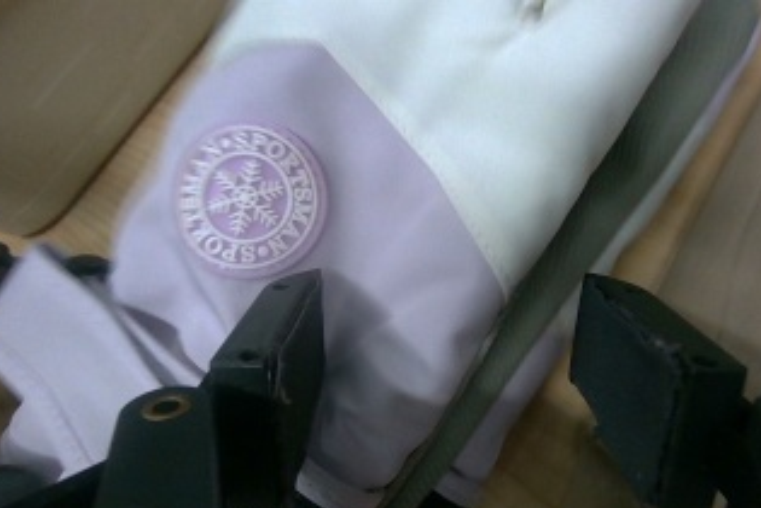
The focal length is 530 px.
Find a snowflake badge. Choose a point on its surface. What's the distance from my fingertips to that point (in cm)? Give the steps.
Where the fingertips would meet: at (439, 320), depth ≈ 11.2 cm
Snowflake badge: at (250, 197), depth ≈ 10.9 cm
Ahead = object depth - fingertip depth = 10.9 - 11.2 = -0.3 cm
Right of the fingertips ≈ -4.0 cm
Down from the fingertips ≈ -2.6 cm
Straight-line distance = √(ahead² + right² + down²) = √((-0.3)² + (-4.0)² + (-2.6)²) = 4.8 cm
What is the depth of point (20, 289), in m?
0.14
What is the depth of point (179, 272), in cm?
11.8
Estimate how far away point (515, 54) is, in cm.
9.7
